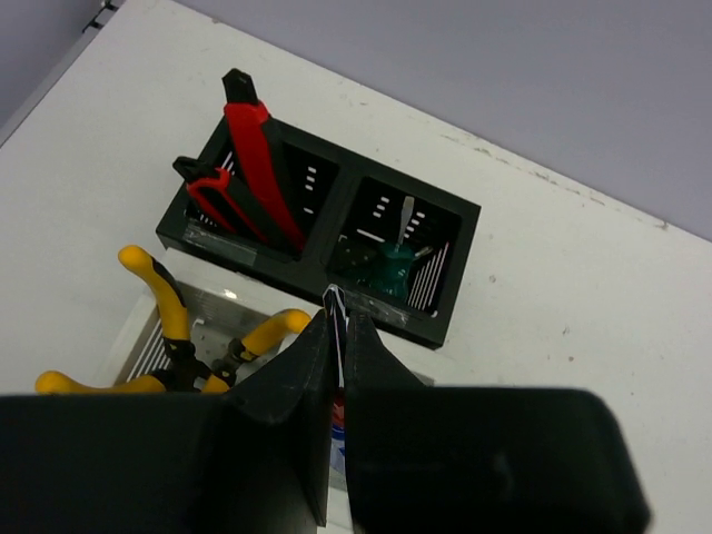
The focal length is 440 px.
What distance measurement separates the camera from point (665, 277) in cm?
47.9

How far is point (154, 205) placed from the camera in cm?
38.9

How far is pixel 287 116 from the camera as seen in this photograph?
1.473ft

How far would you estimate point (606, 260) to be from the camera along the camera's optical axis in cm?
47.0

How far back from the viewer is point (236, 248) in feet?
0.844

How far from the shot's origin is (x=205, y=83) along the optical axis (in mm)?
442

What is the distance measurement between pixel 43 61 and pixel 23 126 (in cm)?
8.7

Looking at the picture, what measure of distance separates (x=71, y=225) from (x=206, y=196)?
0.658 ft

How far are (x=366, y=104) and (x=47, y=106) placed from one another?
310 mm

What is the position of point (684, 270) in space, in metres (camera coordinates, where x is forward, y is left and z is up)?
(0.488, -0.370, 0.002)

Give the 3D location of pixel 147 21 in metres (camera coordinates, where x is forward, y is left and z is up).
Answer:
(0.454, 0.224, 0.265)

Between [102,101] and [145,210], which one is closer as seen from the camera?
[145,210]

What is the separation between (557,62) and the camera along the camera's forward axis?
385 millimetres

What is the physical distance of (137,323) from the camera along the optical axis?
232 millimetres

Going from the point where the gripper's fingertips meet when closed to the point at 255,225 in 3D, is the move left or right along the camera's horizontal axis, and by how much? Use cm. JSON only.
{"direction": "left", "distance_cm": 6.0}

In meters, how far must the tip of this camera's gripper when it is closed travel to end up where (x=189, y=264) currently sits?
0.136

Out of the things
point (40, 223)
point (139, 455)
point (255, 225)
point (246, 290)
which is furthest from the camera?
point (40, 223)

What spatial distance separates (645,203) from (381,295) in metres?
0.400

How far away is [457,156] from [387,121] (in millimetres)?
85

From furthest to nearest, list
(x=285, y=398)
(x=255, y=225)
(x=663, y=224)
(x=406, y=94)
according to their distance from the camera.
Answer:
1. (x=663, y=224)
2. (x=406, y=94)
3. (x=255, y=225)
4. (x=285, y=398)

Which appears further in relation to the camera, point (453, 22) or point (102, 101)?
point (102, 101)

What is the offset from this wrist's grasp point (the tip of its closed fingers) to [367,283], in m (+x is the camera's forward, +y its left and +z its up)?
(0.168, -0.012, 0.009)

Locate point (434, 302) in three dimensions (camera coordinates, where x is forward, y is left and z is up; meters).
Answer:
(0.281, -0.049, -0.019)

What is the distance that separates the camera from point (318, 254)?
0.879 ft

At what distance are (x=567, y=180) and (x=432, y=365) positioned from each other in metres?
0.349

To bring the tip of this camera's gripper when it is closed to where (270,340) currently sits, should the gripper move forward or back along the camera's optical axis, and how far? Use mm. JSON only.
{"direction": "forward", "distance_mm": 92}

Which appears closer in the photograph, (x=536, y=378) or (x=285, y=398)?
(x=285, y=398)
